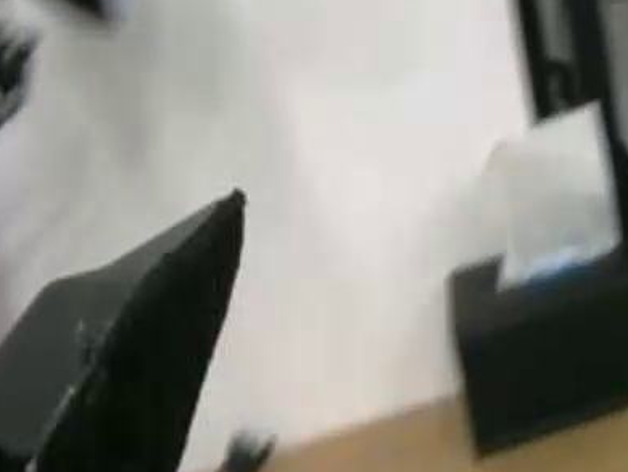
Q: Which is at less depth: the point at (x=375, y=319) or the black tissue box at (x=569, y=347)?
A: the black tissue box at (x=569, y=347)
Q: Find the depth of the point at (x=268, y=131).
A: 0.765 m
Q: What's the camera depth reading for the point at (x=311, y=345)?
A: 0.795 m
Q: What is the depth value of the point at (x=477, y=15)?
A: 0.710 m
